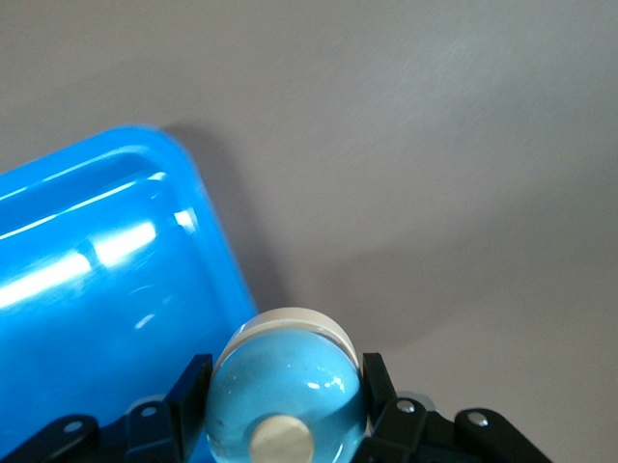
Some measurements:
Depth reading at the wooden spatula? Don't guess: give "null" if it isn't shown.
null

Is there a light blue bell in this image? (yes/no)
Yes.

What distance is pixel (442, 387) from the camera at?
244 millimetres.

